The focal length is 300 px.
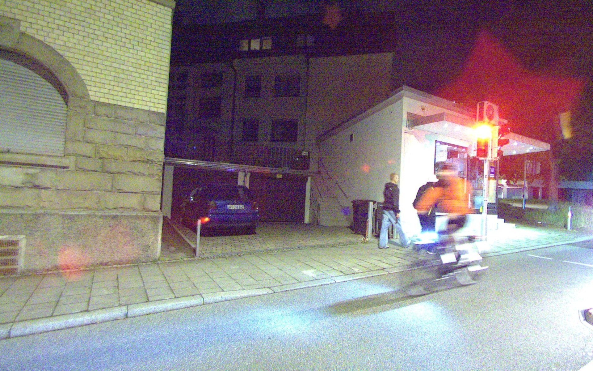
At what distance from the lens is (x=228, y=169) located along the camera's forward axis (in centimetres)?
1268

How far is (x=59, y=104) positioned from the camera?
5.06 m

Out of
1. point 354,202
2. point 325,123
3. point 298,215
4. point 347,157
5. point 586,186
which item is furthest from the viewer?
point 586,186

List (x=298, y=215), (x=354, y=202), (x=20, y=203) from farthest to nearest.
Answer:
(x=298, y=215), (x=354, y=202), (x=20, y=203)

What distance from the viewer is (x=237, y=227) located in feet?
32.2

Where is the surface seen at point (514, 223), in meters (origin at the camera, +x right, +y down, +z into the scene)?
(9.19, 1.46, 12.95)

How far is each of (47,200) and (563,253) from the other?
11060mm

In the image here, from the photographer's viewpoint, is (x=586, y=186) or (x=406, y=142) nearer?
(x=406, y=142)

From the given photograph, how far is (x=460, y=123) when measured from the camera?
338 inches

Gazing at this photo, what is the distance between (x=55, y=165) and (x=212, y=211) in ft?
11.7

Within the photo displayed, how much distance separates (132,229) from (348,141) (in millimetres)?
9178

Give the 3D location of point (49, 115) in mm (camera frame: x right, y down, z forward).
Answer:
(-4071, -1138, 4974)

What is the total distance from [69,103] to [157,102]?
1.33 metres

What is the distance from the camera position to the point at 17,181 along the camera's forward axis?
4.64 metres

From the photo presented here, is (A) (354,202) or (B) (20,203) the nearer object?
(B) (20,203)

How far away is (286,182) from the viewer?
1354 cm

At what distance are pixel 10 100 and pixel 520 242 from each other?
1178 centimetres

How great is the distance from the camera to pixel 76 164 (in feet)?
16.4

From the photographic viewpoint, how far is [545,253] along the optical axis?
754 centimetres

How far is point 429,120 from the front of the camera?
828 centimetres

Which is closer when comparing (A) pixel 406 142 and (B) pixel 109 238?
(B) pixel 109 238

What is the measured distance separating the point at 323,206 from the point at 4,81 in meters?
10.4

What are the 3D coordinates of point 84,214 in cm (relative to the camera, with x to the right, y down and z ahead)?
(-353, 42, 501)
